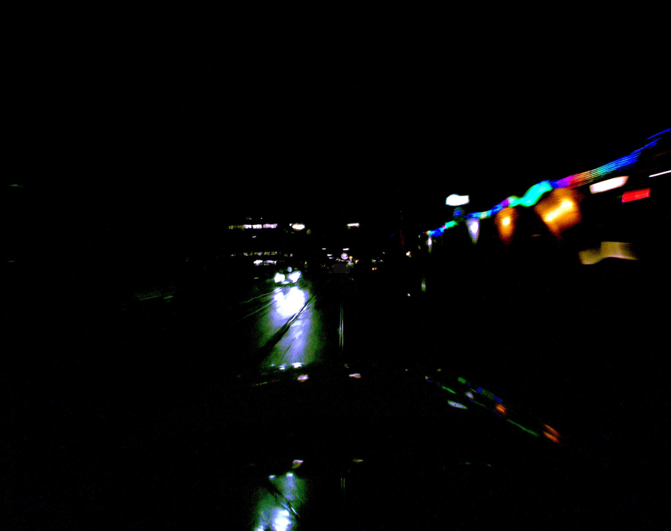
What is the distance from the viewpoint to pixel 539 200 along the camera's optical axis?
1331 cm

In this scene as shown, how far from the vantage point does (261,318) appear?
7.55 metres

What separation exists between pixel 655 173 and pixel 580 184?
519 cm

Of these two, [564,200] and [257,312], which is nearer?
[257,312]

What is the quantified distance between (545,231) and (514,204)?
2.66 m

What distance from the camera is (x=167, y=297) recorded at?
39.8ft

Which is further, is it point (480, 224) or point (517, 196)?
point (480, 224)

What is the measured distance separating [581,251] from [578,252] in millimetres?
101

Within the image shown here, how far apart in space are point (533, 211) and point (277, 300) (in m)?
14.6

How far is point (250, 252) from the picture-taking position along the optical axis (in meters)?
42.7

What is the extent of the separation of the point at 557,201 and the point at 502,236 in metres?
4.36

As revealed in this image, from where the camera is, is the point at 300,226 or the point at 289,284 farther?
the point at 300,226

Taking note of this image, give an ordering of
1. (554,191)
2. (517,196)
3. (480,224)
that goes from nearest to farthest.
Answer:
(554,191) → (517,196) → (480,224)

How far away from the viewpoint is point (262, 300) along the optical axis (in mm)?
11918

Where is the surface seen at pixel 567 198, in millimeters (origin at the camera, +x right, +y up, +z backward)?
(10566, 3015, -11670)

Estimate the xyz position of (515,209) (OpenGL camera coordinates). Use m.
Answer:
(10.58, 3.23, -15.18)

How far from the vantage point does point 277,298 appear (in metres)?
12.2

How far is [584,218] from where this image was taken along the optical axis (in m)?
11.0

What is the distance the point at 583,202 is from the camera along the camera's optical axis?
11.0 metres

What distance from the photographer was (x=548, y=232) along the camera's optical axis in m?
13.1

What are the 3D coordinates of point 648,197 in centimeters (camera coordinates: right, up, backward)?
(813, 172, -663)

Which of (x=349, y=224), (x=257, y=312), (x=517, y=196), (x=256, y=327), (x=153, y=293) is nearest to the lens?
(x=256, y=327)

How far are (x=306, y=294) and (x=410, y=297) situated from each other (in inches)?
210
